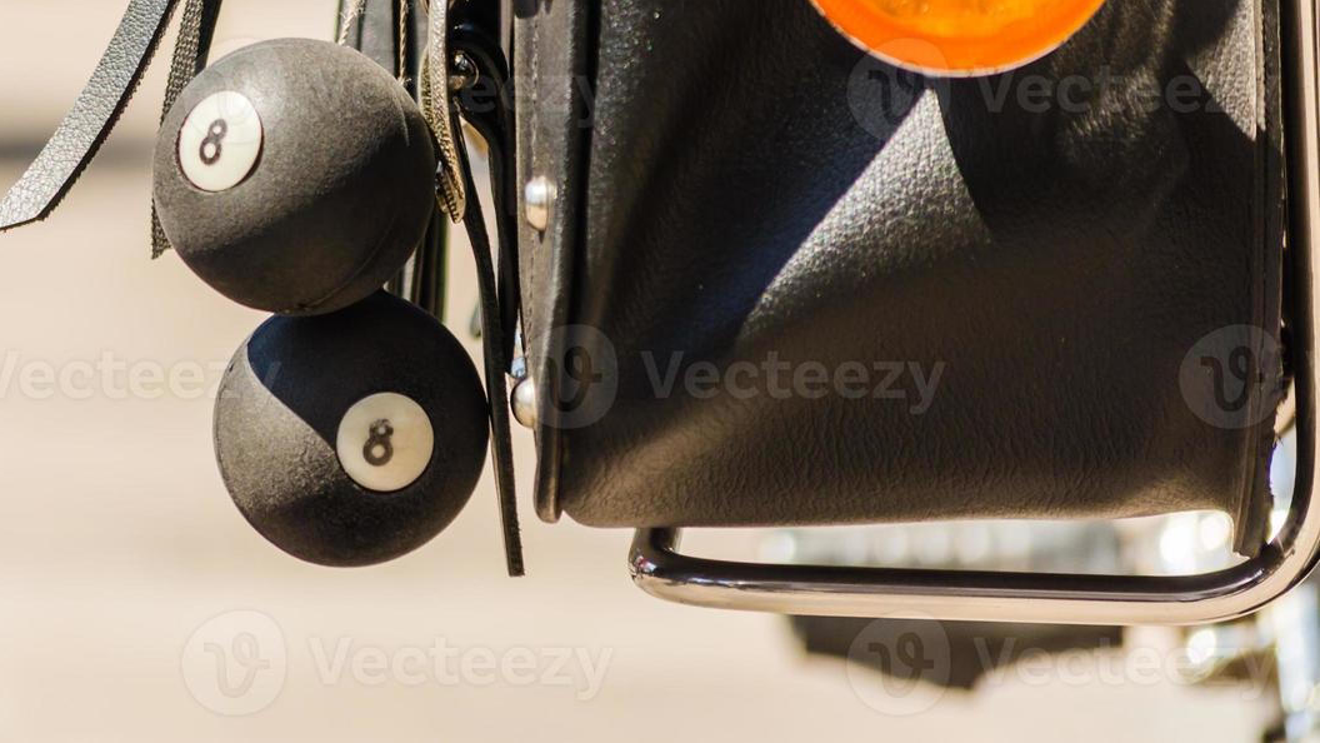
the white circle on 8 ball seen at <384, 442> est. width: 0.8 inches
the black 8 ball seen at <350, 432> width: 2.3 inches
